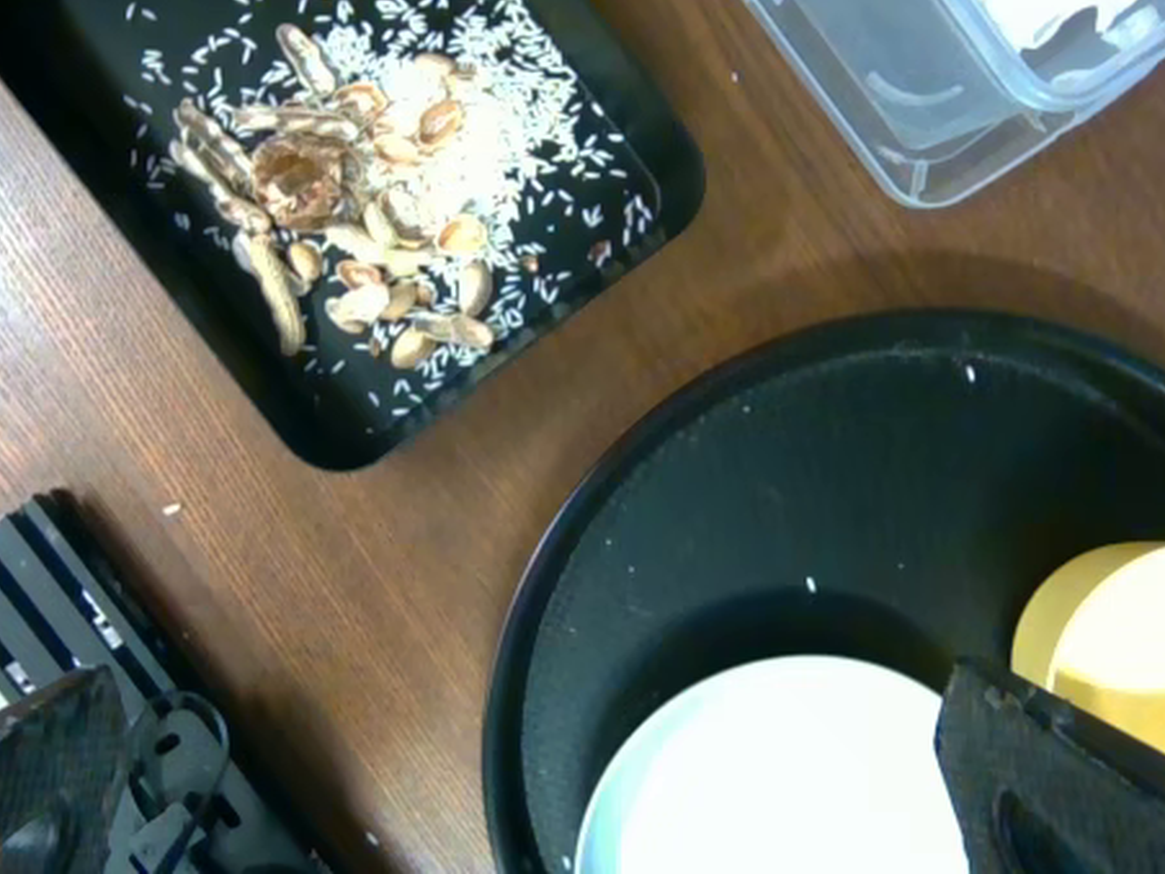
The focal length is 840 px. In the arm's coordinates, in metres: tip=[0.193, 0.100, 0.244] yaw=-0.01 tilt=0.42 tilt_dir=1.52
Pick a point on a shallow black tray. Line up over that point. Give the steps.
Shallow black tray: at (913, 452)
Where the gripper would land: (526, 472)
Offset right in the picture ≈ 0.164 m
Offset up in the picture ≈ 0.011 m
Picture right, in the arm's axes = (cos(yaw), sin(yaw)) = (cos(-0.01), sin(-0.01)) = (1.000, -0.010)
Picture up, in the arm's axes = (-sin(yaw), cos(yaw)) = (0.010, 1.000)
Move = offset right · picture right + offset up · picture up = 0.164 · (1.000, -0.010) + 0.011 · (0.010, 1.000) = (0.164, 0.009) m
New position = tip + move = (0.193, 0.100) + (0.164, 0.009) = (0.357, 0.109) m
Distance to move = √(0.164² + 0.009²) = 0.164 m
Lined up before moving (within 0.02 m)? 0.164 ≥ 0.02, so no
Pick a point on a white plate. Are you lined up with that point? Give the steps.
White plate: at (771, 779)
Where the gripper would land: (526, 472)
Offset right in the picture ≈ 0.106 m
Offset up in the picture ≈ -0.131 m
Picture right, in the arm's axes = (cos(yaw), sin(yaw)) = (cos(-0.01), sin(-0.01)) = (1.000, -0.010)
Picture up, in the arm's axes = (-sin(yaw), cos(yaw)) = (0.010, 1.000)
Move = offset right · picture right + offset up · picture up = 0.106 · (1.000, -0.010) + (-0.131) · (0.010, 1.000) = (0.105, -0.132) m
New position = tip + move = (0.193, 0.100) + (0.105, -0.132) = (0.298, -0.032) m
Distance to move = √(0.105² + (-0.132)²) = 0.169 m
Lined up (within 0.02 m)? 0.169 ≥ 0.02, so no
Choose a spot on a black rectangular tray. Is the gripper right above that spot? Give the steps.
Black rectangular tray: at (65, 9)
Where the gripper would land: (526, 472)
Offset right in the picture ≈ -0.191 m
Offset up in the picture ≈ 0.189 m
Picture right, in the arm's axes = (cos(yaw), sin(yaw)) = (cos(-0.01), sin(-0.01)) = (1.000, -0.010)
Picture up, in the arm's axes = (-sin(yaw), cos(yaw)) = (0.010, 1.000)
Move = offset right · picture right + offset up · picture up = -0.191 · (1.000, -0.010) + 0.189 · (0.010, 1.000) = (-0.189, 0.191) m
New position = tip + move = (0.193, 0.100) + (-0.189, 0.191) = (0.004, 0.291) m
Distance to move = √((-0.189)² + 0.191²) = 0.269 m
Lined up (within 0.02 m)? 0.269 ≥ 0.02, so no
